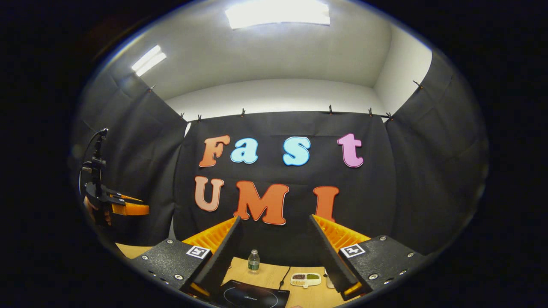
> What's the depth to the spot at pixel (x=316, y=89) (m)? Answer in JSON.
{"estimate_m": 2.52}
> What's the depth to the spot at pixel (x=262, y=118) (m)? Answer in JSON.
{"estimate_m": 1.17}
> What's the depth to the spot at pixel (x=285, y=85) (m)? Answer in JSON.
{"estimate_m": 2.64}
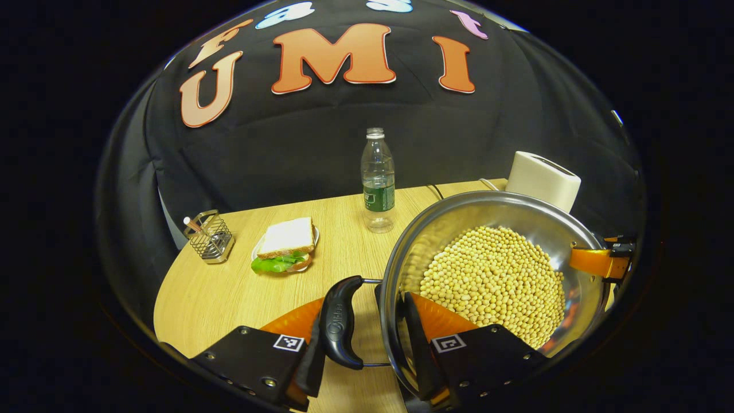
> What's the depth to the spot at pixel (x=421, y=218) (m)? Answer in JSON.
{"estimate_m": 0.17}
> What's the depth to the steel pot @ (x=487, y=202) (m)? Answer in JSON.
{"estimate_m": 0.18}
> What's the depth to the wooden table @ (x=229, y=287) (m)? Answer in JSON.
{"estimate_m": 0.26}
